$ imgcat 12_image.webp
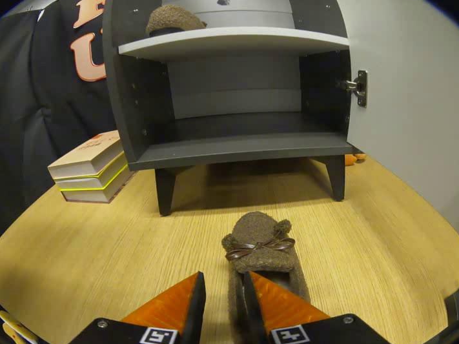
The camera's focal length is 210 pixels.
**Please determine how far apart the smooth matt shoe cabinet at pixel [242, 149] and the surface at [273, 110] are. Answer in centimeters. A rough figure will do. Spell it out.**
eighteen centimetres

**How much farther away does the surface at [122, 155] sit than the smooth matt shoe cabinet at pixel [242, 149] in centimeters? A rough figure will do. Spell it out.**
eleven centimetres

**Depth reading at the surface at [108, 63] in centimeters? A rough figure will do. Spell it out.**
thirteen centimetres

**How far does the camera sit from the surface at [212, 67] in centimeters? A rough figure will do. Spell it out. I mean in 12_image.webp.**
twenty-eight centimetres

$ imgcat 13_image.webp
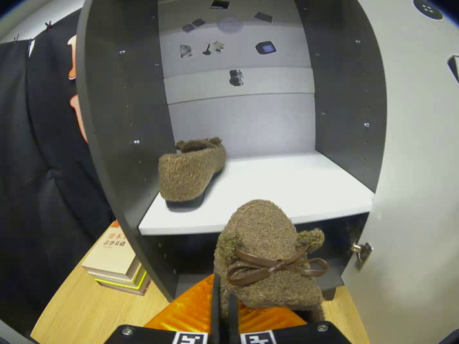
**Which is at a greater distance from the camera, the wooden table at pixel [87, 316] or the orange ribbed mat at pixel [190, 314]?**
the wooden table

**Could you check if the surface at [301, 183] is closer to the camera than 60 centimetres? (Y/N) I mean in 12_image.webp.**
Y

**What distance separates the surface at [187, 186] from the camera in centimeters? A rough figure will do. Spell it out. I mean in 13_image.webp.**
twenty-four centimetres

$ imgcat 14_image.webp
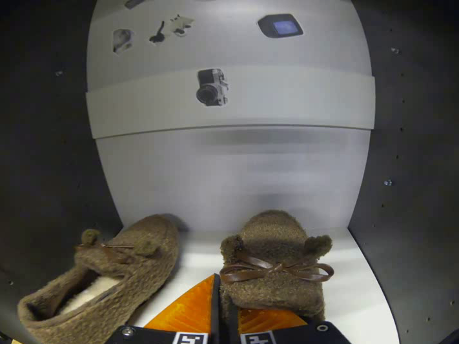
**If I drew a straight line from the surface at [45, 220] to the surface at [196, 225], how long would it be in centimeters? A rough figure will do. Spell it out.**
eighteen centimetres

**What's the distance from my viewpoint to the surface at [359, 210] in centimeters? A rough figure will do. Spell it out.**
twenty-two centimetres

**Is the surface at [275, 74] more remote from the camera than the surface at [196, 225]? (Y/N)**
N

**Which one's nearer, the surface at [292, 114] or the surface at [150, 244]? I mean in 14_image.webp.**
the surface at [150, 244]

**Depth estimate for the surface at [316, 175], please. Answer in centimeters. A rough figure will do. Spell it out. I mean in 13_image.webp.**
thirty-three centimetres

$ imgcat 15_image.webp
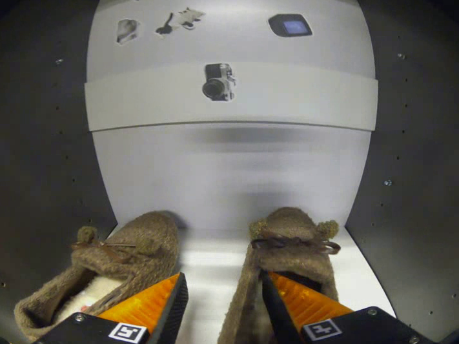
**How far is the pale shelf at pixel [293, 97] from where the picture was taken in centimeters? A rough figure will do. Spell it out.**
eighteen centimetres

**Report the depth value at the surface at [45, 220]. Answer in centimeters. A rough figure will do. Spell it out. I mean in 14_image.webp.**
fourteen centimetres

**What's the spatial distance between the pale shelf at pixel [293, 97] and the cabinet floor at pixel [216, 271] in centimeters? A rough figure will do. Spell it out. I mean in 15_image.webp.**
twenty-one centimetres

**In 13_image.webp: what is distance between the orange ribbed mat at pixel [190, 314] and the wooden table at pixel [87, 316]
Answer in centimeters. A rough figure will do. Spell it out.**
twenty-nine centimetres

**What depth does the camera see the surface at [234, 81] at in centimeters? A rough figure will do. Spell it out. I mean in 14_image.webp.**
eighteen centimetres

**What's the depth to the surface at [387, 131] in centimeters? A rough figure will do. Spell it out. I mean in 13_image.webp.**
twenty centimetres

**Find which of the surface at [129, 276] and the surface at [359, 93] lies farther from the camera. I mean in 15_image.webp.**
the surface at [359, 93]

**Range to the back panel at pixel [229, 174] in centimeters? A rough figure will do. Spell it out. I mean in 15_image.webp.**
twenty-two centimetres

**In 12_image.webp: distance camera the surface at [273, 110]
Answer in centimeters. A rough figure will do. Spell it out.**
thirty-two centimetres

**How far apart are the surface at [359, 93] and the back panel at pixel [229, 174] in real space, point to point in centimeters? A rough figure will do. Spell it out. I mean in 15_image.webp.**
seventeen centimetres

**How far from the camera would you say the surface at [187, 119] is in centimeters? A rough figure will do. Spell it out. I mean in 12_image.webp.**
thirty-one centimetres

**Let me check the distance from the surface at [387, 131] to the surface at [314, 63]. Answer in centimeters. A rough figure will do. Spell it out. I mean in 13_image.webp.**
twenty-six centimetres

